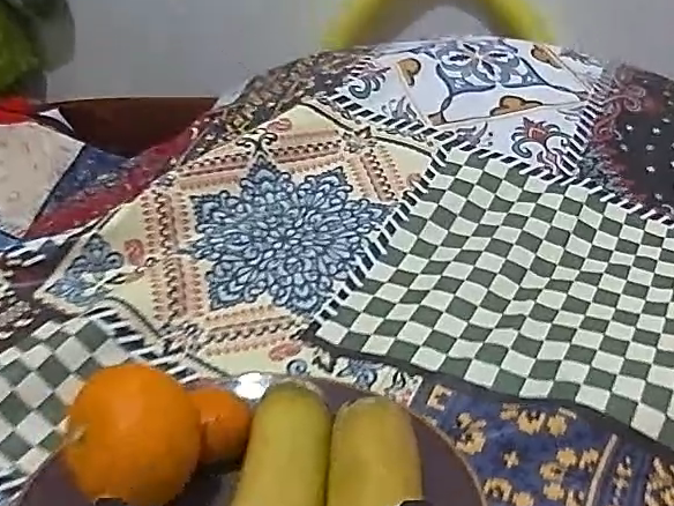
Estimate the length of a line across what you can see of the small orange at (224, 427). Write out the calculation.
Actual size ≈ 3.3 cm
Opposite edges: (217, 388), (230, 461)
Apparent size = √((230 - 217)² + (461 - 388)²) = 74 px
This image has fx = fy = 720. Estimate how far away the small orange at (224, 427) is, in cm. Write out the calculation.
Depth = focal length × actual size / apparent size = 720 × 3.3 / 74 = 32.1 cm
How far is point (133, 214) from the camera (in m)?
0.450
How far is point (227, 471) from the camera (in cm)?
31.9
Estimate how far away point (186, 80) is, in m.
1.590
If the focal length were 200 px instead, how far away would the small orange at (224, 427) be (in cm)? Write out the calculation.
Depth = focal length × actual size / apparent size = 200 × 3.3 / 74 = 8.9 cm
